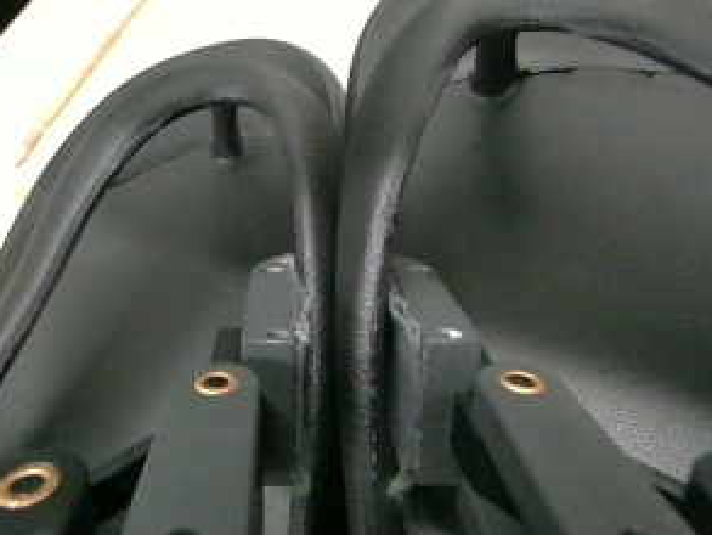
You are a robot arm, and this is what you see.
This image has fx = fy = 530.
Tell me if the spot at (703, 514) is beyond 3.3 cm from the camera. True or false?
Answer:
true
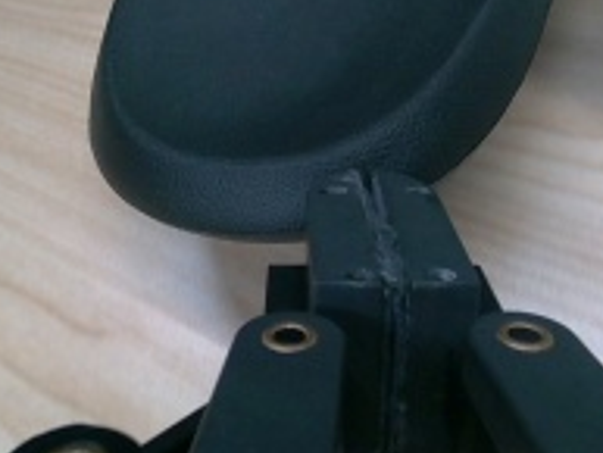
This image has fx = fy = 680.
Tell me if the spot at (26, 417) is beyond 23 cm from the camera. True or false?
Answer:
false
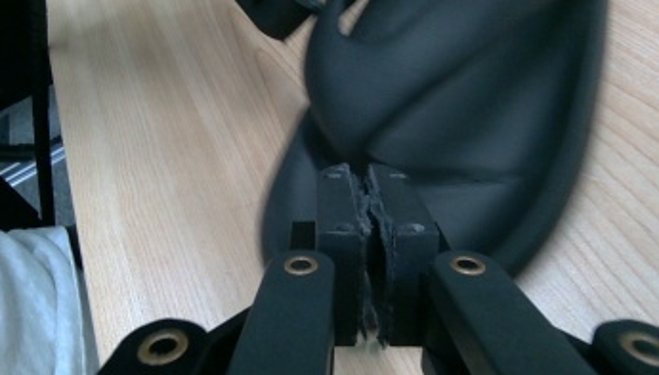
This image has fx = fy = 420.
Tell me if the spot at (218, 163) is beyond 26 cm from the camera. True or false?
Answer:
false
